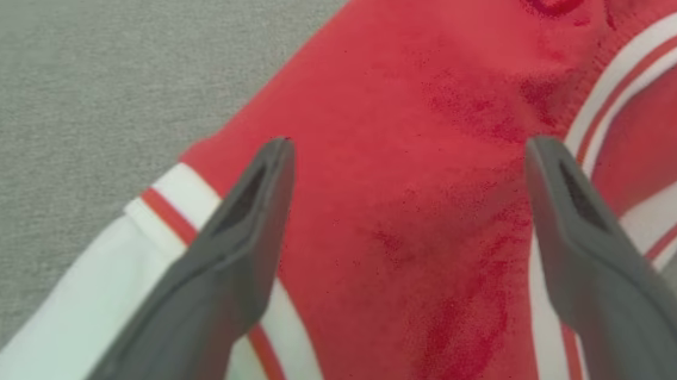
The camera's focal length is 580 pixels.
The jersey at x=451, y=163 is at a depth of 158 mm.
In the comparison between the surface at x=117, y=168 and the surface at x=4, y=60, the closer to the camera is the surface at x=117, y=168.
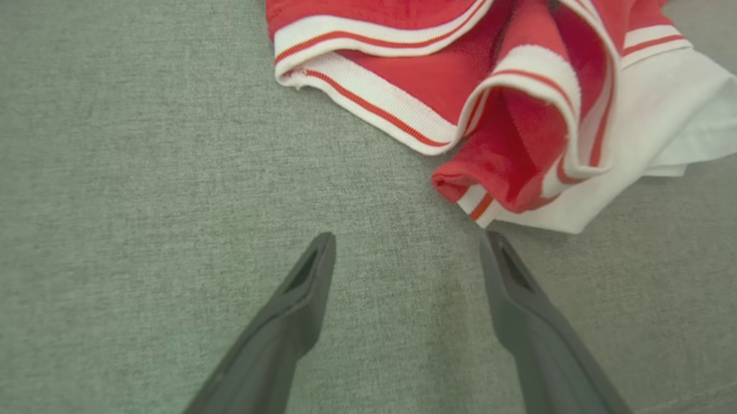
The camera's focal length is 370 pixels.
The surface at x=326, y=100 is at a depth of 159 mm.
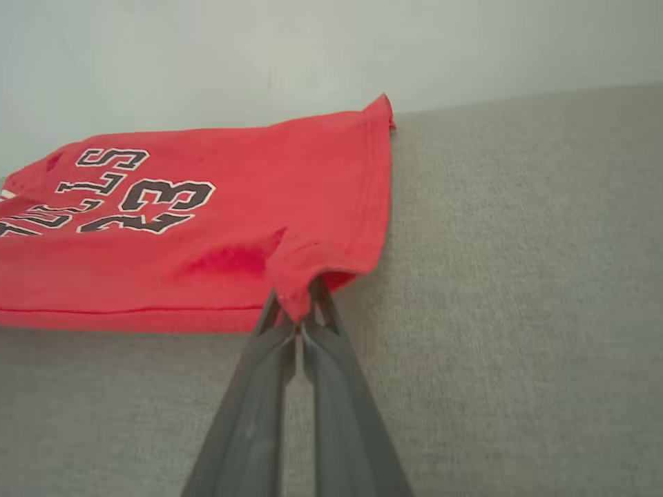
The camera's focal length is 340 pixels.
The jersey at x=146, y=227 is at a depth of 246 mm.
